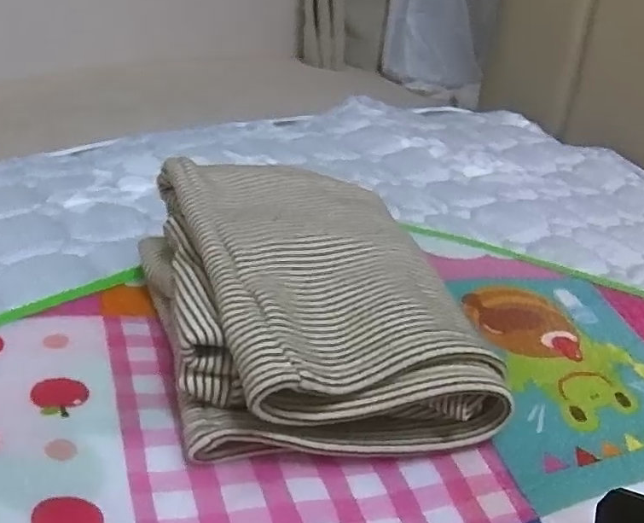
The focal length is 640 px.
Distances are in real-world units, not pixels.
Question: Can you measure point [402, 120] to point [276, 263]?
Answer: Roughly 21.3 in.

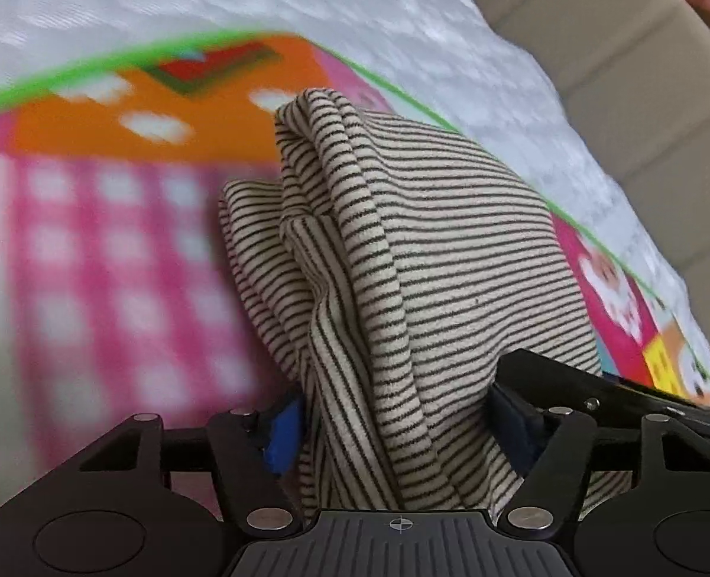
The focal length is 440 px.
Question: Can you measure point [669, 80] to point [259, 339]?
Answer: Roughly 29.8 in.

